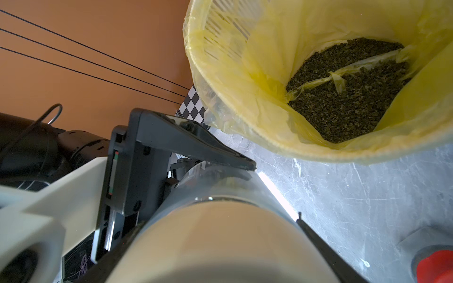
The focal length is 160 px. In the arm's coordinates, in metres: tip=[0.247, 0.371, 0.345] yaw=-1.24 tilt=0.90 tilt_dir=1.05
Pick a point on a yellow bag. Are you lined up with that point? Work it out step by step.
Yellow bag: at (250, 41)
Spot straight below the gripper: (319, 184)
Offset right in the image ≈ -0.045 m
Offset up in the image ≈ 0.220 m
Image right, in the arm's axes = (cos(yaw), sin(yaw)) = (cos(-1.24), sin(-1.24)) = (0.325, -0.946)
Image up, in the arm's axes = (-sin(yaw), cos(yaw)) = (0.946, 0.325)
Move = offset right × image right + offset up × image up = -0.045 × (0.325, -0.946) + 0.220 × (0.946, 0.325) = (0.193, 0.114) m
Target = tip + move = (0.247, 0.371) + (0.193, 0.114) = (0.440, 0.485) m
Distance to move = √(0.193² + 0.114²) = 0.224 m
Lined up (within 0.02 m)? 0.224 ≥ 0.02, so no
